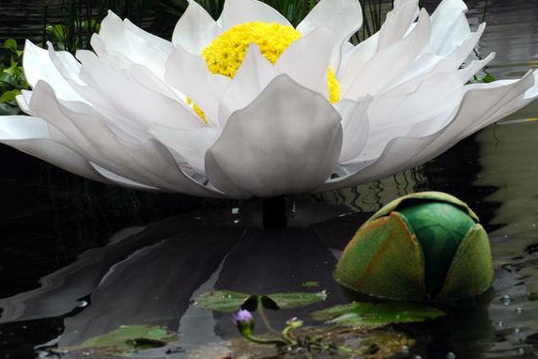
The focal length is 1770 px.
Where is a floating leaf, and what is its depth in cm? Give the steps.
Location: (376, 314)
Endpoints: (312, 316), (443, 312)
Span in the image = √((443 − 312)² + (316 − 312)²) = 131 px
True span ≈ 27.3 cm
Depth = focal length × true span ÷ span in the image = 1770 × 27.3 ÷ 131 = 368.9 cm
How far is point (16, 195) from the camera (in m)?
4.720
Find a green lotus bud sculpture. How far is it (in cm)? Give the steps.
Location: (420, 252)
Endpoints: (339, 261), (487, 244)
Span in the image = √((487 − 339)² + (261 − 244)²) = 149 px
True span ≈ 31.8 cm
Depth = focal length × true span ÷ span in the image = 1770 × 31.8 ÷ 149 = 377.8 cm
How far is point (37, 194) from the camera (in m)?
4.726
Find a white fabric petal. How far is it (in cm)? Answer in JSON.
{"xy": [462, 119], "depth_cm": 416.3}
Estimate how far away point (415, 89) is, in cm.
420.6
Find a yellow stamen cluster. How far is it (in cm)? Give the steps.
Location: (239, 43)
Endpoints: (202, 51), (331, 70)
Span in the image = √((331 − 202)² + (70 − 51)²) = 130 px
True span ≈ 32.3 cm
Depth = focal length × true span ÷ span in the image = 1770 × 32.3 ÷ 130 = 439.8 cm
